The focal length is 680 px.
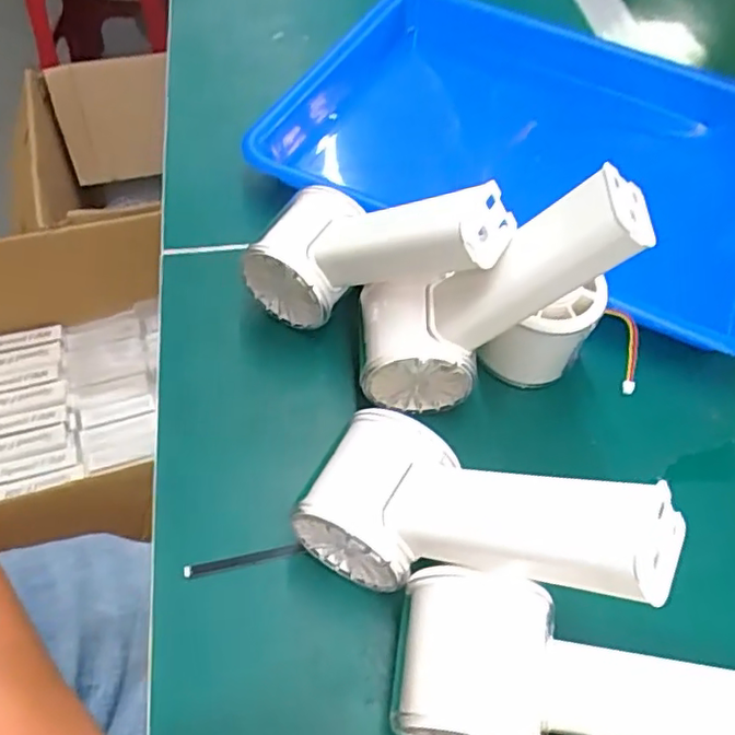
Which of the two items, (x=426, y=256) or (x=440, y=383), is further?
(x=440, y=383)

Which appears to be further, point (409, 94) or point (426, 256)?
point (409, 94)

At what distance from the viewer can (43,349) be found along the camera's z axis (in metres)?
0.91

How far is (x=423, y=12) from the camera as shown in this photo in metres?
0.51

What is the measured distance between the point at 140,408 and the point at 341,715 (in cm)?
68.7

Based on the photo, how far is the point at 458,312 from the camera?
309mm

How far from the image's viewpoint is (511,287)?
0.948ft

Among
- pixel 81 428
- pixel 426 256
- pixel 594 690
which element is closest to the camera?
pixel 594 690

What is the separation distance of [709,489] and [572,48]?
322 mm

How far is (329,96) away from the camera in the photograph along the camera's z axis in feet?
1.55

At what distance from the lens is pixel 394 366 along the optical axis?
0.32m

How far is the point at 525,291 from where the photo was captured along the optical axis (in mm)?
287

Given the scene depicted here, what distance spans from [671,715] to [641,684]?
15 millimetres

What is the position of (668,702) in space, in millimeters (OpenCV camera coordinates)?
(114, 126, 257)

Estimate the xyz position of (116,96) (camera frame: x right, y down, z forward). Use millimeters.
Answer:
(-368, -397, 999)

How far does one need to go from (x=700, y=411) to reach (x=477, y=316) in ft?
0.48

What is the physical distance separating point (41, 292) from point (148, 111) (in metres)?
0.33

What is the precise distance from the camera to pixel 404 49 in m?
0.52

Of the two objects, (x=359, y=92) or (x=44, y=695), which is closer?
(x=44, y=695)

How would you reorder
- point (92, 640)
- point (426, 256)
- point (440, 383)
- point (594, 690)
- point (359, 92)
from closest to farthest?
point (594, 690) → point (426, 256) → point (440, 383) → point (92, 640) → point (359, 92)

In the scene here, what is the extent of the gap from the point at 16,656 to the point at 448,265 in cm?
23.2

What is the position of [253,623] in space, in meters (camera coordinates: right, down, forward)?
(-0.050, 0.112, 0.297)

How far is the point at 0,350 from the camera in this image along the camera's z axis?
0.90 meters
